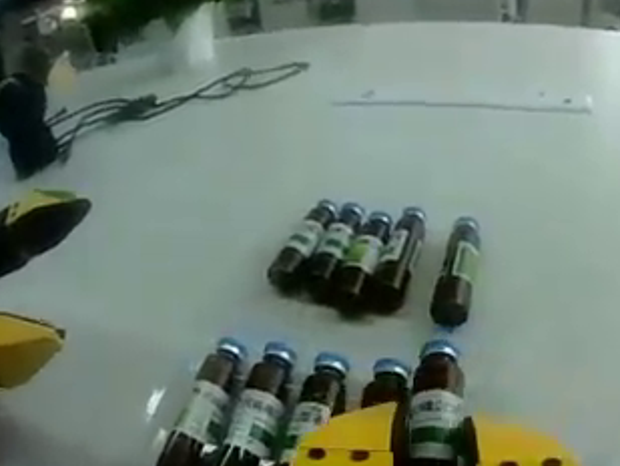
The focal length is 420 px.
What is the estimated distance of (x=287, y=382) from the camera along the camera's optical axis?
0.558 ft

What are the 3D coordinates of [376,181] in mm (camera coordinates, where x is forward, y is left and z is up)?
(308, -48, 38)

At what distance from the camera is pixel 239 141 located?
42.6cm

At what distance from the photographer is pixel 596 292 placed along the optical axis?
17.7 centimetres

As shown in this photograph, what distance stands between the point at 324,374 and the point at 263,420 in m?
0.031

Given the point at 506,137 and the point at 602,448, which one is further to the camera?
the point at 506,137

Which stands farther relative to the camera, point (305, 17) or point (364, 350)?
point (305, 17)

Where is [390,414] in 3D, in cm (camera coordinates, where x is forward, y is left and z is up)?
(10.1, -1.8, -4.7)

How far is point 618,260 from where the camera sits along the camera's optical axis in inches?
7.43

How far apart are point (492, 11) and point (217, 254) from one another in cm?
124.7

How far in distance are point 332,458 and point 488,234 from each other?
0.189 m

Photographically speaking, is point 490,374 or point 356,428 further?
point 490,374

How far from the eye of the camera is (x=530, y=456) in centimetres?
7.3

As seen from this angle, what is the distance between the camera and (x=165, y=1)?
28.51 inches

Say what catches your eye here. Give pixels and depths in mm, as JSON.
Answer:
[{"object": "loose bottles", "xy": [356, 256], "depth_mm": 217}, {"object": "box", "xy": [161, 420], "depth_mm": 181}, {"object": "blue-capped bottle", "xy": [434, 418], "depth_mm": 106}]

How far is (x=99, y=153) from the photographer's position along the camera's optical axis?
50.8cm

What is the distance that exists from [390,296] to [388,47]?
59.5 centimetres

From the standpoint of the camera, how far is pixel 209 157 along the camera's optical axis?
40.9cm
